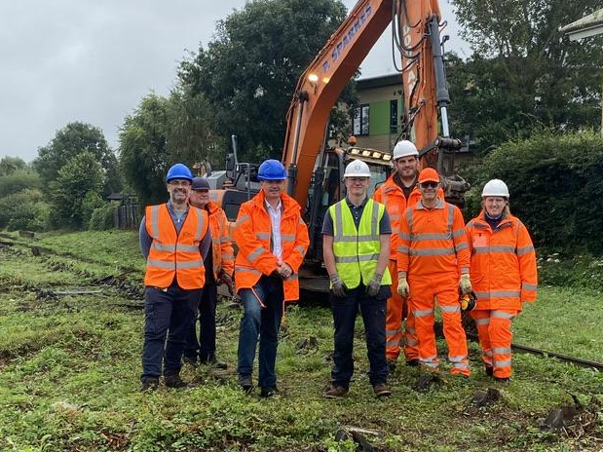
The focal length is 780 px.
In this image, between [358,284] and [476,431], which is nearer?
[476,431]

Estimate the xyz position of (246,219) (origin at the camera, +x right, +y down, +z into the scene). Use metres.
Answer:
(-0.47, -0.05, 6.76)

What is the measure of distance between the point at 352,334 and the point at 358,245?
0.78m

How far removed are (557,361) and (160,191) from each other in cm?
2851

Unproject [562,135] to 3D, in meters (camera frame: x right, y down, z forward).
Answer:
(5.80, -1.99, 17.15)

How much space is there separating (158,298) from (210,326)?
115 cm

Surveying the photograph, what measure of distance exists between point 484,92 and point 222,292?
18.5 metres

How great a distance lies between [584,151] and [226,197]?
24.7ft

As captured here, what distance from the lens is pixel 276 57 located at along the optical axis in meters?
25.6

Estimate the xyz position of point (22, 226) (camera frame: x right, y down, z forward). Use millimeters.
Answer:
(-16666, 104, 47799)

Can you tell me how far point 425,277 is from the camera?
7296 millimetres

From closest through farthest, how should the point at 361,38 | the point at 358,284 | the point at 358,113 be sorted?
1. the point at 358,284
2. the point at 361,38
3. the point at 358,113

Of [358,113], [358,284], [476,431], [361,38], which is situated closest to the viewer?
[476,431]

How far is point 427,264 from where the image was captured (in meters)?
7.26

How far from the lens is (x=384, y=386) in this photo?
6.67 m

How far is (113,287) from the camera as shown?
1507cm

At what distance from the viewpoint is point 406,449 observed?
5.00m

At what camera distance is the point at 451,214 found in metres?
7.32

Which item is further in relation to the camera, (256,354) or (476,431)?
(256,354)

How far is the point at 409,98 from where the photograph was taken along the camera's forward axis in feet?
30.7

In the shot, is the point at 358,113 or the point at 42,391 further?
the point at 358,113

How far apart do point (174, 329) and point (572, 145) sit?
11527 millimetres

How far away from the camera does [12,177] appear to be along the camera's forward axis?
79893mm
